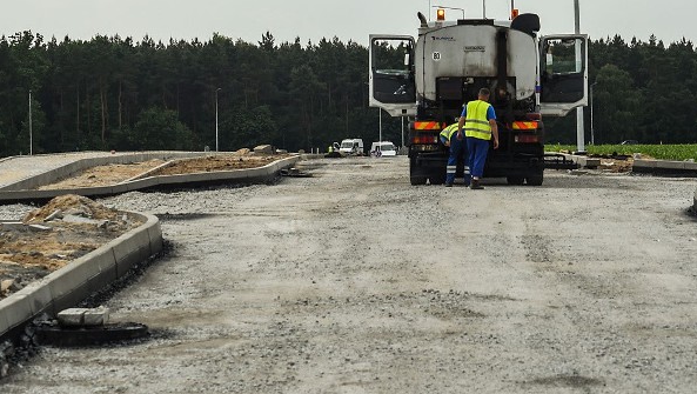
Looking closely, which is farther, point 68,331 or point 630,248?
point 630,248

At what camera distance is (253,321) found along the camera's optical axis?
939cm

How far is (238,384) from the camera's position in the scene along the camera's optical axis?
7.23m

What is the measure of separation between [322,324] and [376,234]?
584 centimetres

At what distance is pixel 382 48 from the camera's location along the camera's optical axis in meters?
24.5

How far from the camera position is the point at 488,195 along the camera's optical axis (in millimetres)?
20048

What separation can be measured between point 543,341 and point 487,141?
1372cm

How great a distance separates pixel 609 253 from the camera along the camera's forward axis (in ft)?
43.4

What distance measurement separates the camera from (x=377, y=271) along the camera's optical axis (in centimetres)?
1201

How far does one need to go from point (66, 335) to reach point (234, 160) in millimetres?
24378

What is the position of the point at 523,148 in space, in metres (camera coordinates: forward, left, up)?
(23.64, -3.25, 0.89)

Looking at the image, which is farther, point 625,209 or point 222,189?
point 222,189

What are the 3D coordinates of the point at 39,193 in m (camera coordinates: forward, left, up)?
(21.64, 5.25, 0.06)

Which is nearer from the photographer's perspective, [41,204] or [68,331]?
[68,331]

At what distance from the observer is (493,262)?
41.0 ft

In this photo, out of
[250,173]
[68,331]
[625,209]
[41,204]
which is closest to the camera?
[68,331]

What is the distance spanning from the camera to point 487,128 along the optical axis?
71.7 feet

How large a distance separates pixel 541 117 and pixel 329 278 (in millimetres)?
13251

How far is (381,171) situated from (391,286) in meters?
23.0

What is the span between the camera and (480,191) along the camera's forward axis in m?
21.2

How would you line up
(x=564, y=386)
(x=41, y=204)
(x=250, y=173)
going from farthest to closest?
(x=250, y=173) → (x=41, y=204) → (x=564, y=386)

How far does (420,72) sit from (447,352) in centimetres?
1615

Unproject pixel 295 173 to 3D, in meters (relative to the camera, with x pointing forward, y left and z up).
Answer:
(31.12, 1.29, 0.57)
